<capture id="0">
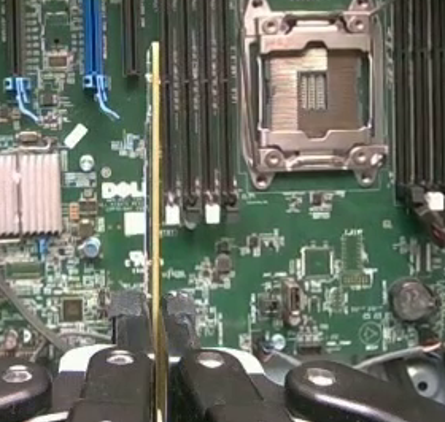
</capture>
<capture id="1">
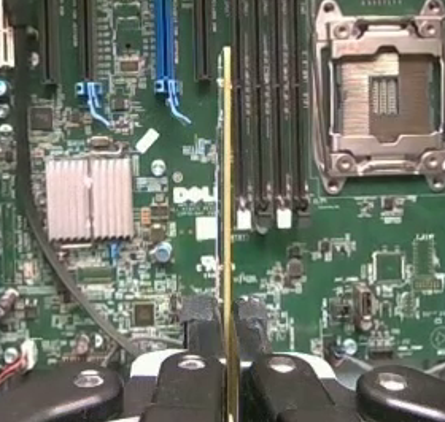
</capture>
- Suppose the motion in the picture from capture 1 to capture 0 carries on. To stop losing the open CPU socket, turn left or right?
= left
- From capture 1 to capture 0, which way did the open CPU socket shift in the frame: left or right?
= left
